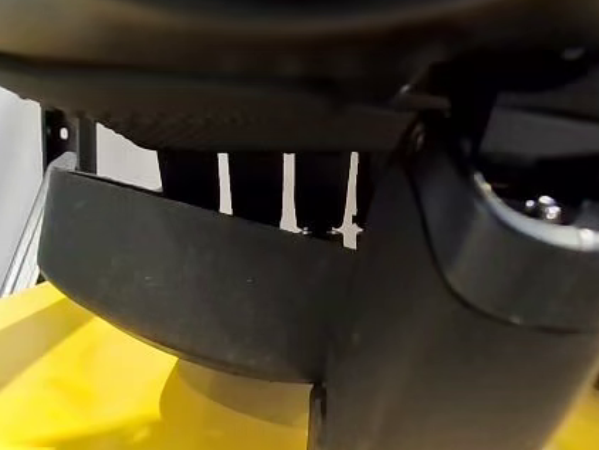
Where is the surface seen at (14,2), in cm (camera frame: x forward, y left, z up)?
(4.9, 3.3, 2.5)

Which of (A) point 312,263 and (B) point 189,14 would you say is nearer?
(B) point 189,14

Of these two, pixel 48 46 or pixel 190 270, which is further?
pixel 190 270

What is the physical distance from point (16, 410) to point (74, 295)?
0.10 m

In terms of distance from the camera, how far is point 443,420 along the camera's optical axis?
0.07 metres

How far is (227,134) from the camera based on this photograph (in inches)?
3.05

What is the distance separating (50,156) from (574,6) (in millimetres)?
713

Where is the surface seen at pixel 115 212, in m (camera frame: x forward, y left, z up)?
(0.083, 0.036, 0.002)

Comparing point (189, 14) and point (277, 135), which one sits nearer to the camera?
point (189, 14)

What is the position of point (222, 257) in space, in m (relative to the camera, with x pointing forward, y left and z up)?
(0.079, 0.014, -0.006)

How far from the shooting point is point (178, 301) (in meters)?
0.08

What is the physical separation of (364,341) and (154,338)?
0.04 metres

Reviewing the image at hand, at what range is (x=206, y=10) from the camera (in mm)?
48

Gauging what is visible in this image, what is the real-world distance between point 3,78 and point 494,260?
0.07 metres

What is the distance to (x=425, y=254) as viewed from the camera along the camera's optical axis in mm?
60

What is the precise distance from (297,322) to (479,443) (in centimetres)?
3.4

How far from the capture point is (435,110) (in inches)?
2.46

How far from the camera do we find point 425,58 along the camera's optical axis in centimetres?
5.3

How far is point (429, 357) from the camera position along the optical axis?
0.205 ft

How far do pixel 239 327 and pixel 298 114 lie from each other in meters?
0.04

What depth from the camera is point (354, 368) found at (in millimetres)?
72
